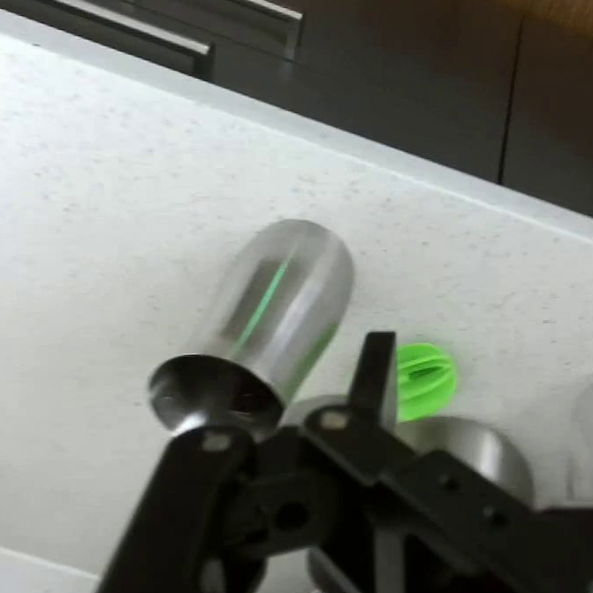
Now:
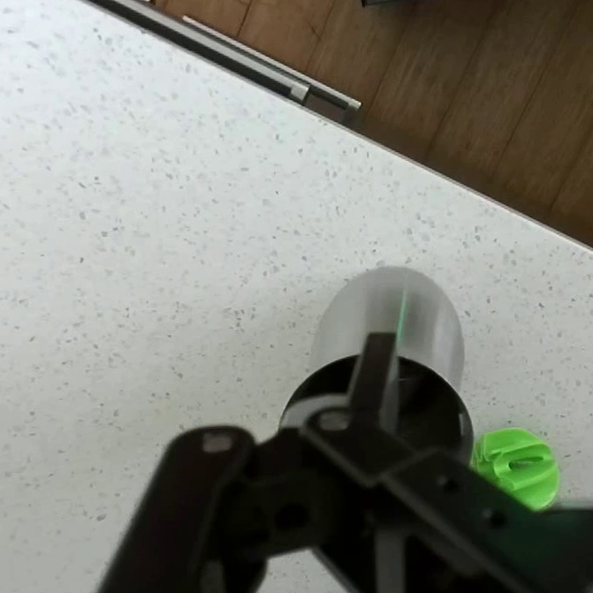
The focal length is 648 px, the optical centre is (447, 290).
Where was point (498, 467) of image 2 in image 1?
[397, 378]
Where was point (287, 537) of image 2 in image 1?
on the gripper
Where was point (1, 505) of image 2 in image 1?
[68, 396]
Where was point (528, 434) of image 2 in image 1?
[432, 347]
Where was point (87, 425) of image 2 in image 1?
[104, 344]
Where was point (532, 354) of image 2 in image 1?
[426, 282]
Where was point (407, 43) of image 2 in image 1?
out of view
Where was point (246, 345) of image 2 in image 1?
[195, 285]
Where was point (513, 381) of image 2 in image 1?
[414, 304]
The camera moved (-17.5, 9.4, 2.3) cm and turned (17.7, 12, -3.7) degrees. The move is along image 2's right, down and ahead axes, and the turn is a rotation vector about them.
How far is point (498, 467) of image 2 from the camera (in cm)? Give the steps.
In image 1: (397, 378)
Lens distortion: small
Without the rotation = (397, 378) rotated by (-17.7, -12, 3.7) degrees = (229, 599)
Parallax in x = 229 - 498 = -269 px
Pixels from centre = 229 - 447 = -218 px
Depth = (focal length * move right - pixels from centre * move ahead) / parallax = (648 * (-17.5) - (-218) * 2.3) / (-269) = (-11340 - (-501.4)) / (-269) = -10838.6 / (-269) = 40.3 cm
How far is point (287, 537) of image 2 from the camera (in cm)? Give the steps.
In image 1: it moves with the camera, so can't triangulate
Depth by eye ≈ 11.3 cm
